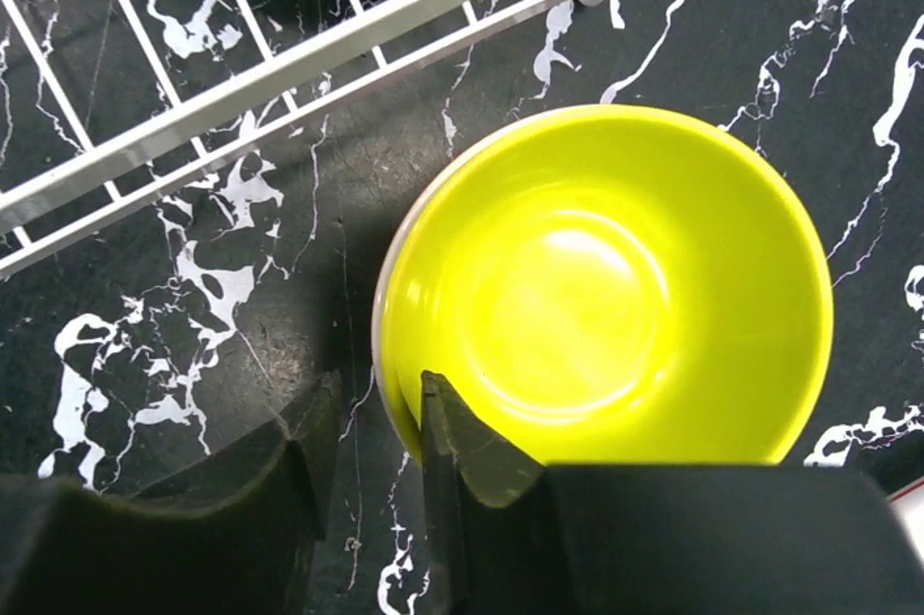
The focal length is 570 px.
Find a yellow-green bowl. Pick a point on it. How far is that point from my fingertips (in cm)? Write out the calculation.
Where the fingertips would meet: pixel (376, 386), depth: about 14.9 cm
Yellow-green bowl: pixel (603, 281), depth: about 18.6 cm
Forward = object depth - fingertip depth = 18.6 - 14.9 = 3.7 cm
Right of the fingertips: about 7.3 cm
Down from the fingertips: about -3.0 cm
Distance = sqrt(forward^2 + right^2 + down^2) = sqrt(3.7^2 + 7.3^2 + (-3.0)^2) = 8.7 cm
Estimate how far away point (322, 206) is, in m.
0.195
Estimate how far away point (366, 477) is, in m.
0.214
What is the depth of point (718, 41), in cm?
19.5
